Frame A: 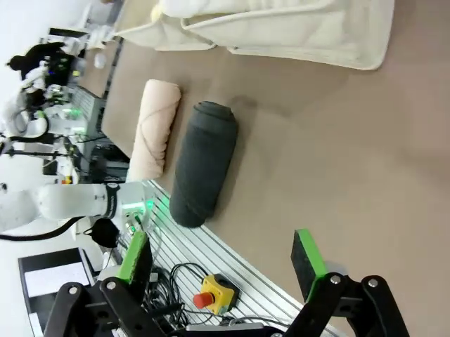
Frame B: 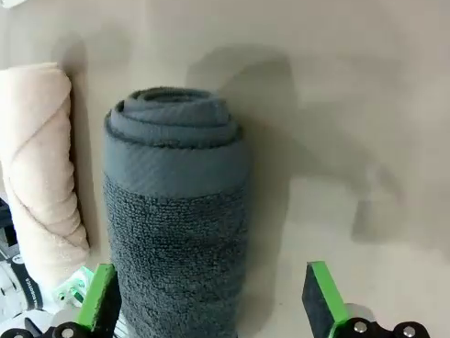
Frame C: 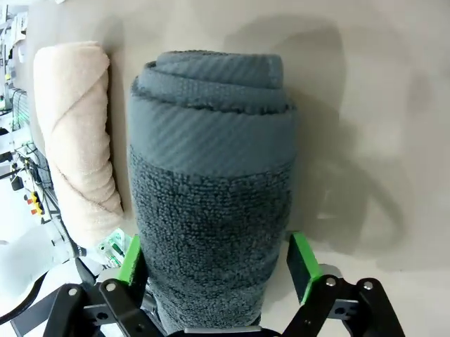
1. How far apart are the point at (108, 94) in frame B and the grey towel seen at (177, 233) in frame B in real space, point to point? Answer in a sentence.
The segment joining the point at (108, 94) in frame B and the grey towel seen at (177, 233) in frame B has a length of 16.2 cm.
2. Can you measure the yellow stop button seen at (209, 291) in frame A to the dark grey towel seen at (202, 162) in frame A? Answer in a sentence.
The distance separating the yellow stop button seen at (209, 291) in frame A and the dark grey towel seen at (202, 162) in frame A is roughly 36.6 cm.
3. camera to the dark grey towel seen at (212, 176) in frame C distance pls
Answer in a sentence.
The dark grey towel seen at (212, 176) in frame C lies at roughly 8.6 cm from the camera.
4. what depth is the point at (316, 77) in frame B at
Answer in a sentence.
Seen from the camera, the point at (316, 77) in frame B lies at a depth of 16.2 cm.
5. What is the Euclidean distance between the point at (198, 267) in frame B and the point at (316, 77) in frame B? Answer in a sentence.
The straight-line distance between the point at (198, 267) in frame B and the point at (316, 77) in frame B is 11.2 cm.
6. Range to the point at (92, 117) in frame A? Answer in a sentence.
Along the camera's viewing axis, the point at (92, 117) in frame A is 159.9 cm out.
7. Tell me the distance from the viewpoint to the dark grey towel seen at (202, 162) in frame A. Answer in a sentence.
Looking through the camera, the dark grey towel seen at (202, 162) in frame A is about 37.7 cm away.
